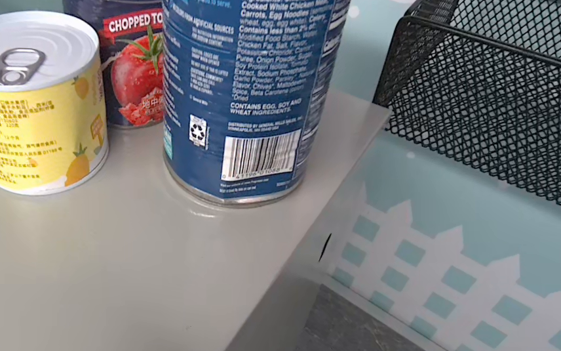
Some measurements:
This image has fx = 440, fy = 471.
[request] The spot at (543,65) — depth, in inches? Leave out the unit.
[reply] 11.5
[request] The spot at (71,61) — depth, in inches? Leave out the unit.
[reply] 8.1
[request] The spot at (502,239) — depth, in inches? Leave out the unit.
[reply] 21.9
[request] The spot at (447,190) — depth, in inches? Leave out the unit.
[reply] 22.1
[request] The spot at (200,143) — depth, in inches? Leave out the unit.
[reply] 8.5
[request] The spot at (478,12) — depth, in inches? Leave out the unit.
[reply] 17.6
